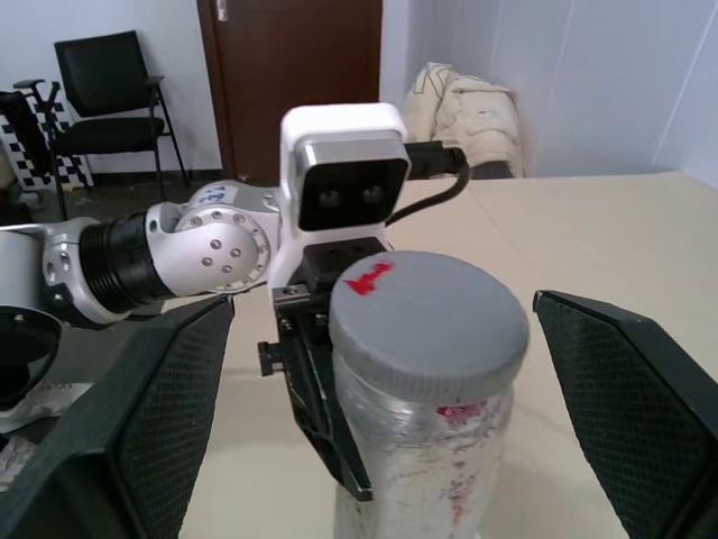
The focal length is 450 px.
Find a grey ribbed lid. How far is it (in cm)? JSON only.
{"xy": [438, 336], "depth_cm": 10.0}
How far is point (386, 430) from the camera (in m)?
0.104
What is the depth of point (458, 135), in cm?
122.0
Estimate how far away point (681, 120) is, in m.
0.814
